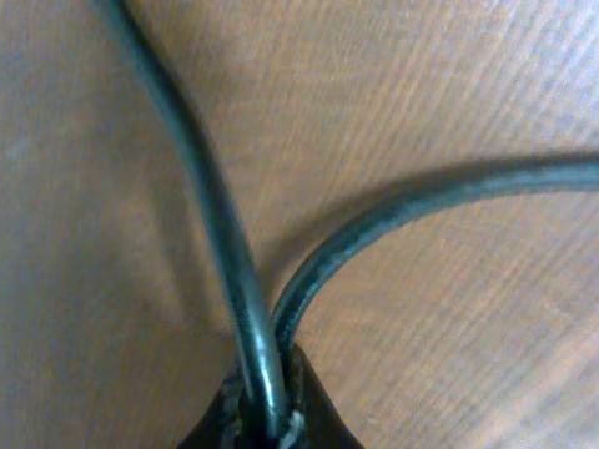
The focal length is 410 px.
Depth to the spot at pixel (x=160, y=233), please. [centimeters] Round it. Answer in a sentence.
Seen from the camera, the spot at pixel (x=160, y=233) lies at a depth of 9 cm.
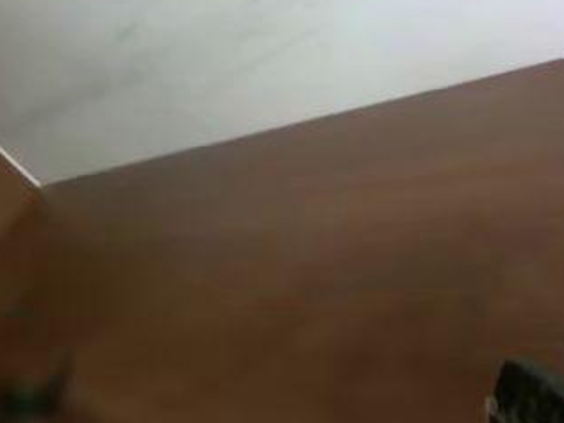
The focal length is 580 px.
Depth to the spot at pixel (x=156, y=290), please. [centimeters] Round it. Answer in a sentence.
Seen from the camera, the spot at pixel (x=156, y=290) lies at a depth of 56 cm.
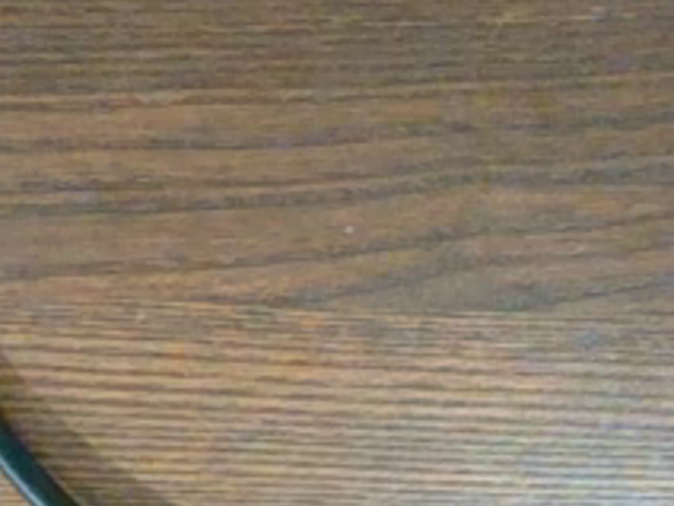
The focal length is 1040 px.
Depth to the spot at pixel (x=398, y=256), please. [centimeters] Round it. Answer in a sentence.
Seen from the camera, the spot at pixel (x=398, y=256) lies at a depth of 18 cm.
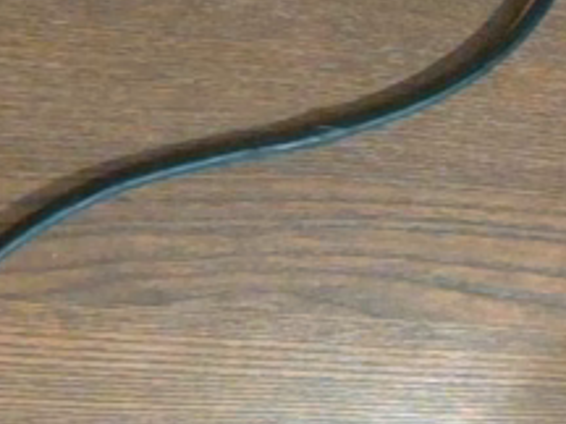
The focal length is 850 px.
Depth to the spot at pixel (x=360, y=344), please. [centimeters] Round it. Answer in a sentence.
Seen from the camera, the spot at pixel (x=360, y=344) lies at a depth of 27 cm.
